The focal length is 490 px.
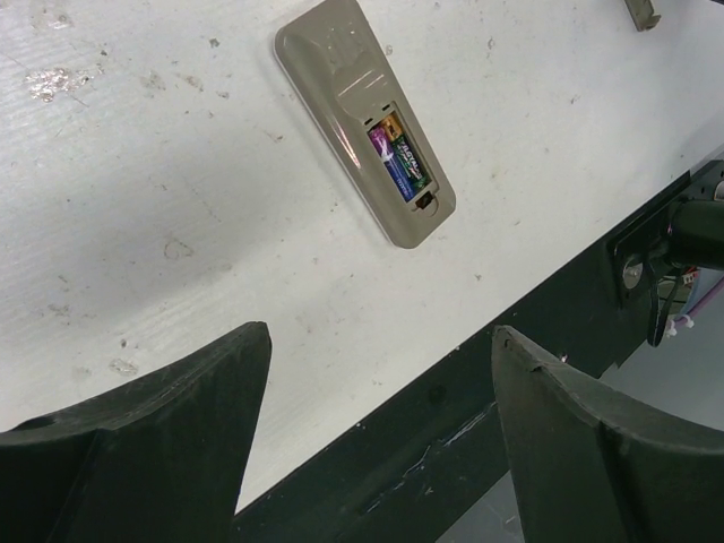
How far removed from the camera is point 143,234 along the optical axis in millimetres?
226

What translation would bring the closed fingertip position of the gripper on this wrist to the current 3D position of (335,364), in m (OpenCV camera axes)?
(-0.021, 0.036, 0.141)

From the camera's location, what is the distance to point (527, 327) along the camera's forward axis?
1.218ft

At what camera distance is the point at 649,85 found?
396 mm

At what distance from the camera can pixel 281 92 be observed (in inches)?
9.65

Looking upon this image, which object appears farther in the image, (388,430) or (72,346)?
(388,430)

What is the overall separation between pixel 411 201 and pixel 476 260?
3.36 inches

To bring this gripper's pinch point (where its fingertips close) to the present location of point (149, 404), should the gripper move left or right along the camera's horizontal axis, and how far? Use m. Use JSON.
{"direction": "left", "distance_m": 0.042}

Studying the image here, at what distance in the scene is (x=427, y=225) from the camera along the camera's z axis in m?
0.280

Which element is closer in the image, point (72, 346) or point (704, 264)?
point (72, 346)

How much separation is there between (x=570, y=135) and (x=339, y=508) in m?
0.309

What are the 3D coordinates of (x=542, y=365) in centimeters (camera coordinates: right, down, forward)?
(3.9, 2.0, 10.2)

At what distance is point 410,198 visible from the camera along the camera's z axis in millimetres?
270

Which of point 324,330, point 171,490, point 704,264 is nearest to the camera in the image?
point 171,490

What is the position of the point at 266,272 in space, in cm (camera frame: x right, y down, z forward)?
(-4.9, 0.0, 25.8)

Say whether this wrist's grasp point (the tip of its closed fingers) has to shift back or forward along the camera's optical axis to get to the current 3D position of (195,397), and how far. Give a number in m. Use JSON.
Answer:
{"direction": "back", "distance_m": 0.052}

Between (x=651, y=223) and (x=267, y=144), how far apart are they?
354mm

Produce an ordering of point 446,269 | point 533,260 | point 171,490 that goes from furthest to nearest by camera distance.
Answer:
1. point 533,260
2. point 446,269
3. point 171,490

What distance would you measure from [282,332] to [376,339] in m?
0.062

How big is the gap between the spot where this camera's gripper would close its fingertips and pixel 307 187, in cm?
13.3

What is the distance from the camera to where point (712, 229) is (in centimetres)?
40.0

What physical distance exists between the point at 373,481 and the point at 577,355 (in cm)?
21.0

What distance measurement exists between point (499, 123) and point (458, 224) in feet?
0.239

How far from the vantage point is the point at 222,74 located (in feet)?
0.756

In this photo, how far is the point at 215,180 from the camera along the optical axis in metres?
0.237

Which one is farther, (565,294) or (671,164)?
(671,164)

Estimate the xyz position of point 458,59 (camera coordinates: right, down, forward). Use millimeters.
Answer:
(59, -129, 294)
